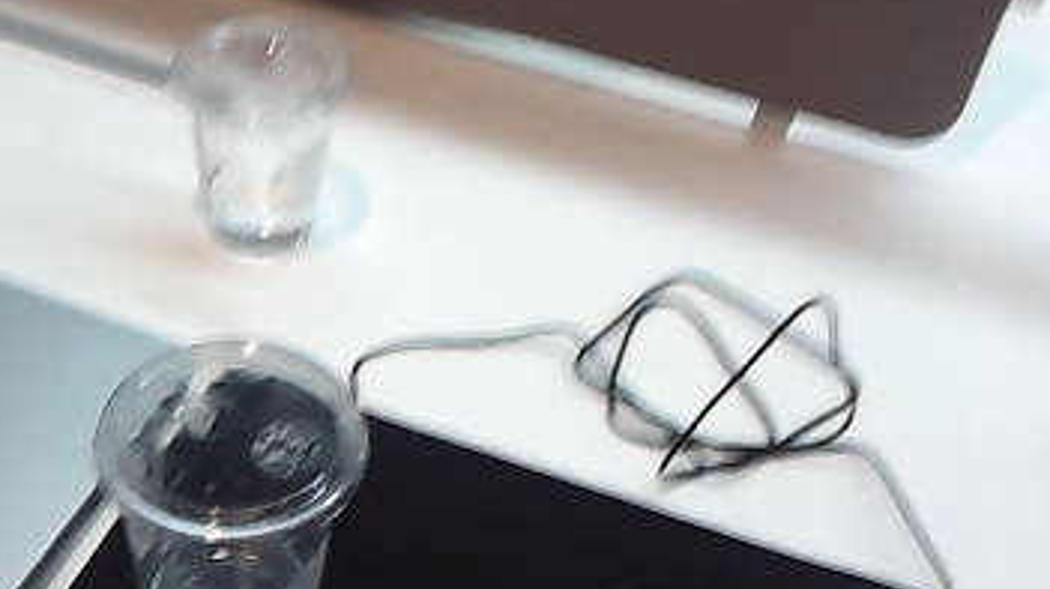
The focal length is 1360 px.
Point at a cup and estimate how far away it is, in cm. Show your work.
Pixel: (231, 443)
Opposite edges: (129, 549), (356, 484)
Apparent size = √((356 − 129)² + (549 − 484)²) = 236 px
Physical size ≈ 8.6 cm
Depth = focal length × physical size ÷ apparent size = 1360 × 8.6 ÷ 236 = 49.6 cm
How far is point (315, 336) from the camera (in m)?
0.706
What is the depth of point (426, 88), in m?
0.891
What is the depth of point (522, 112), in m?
0.877
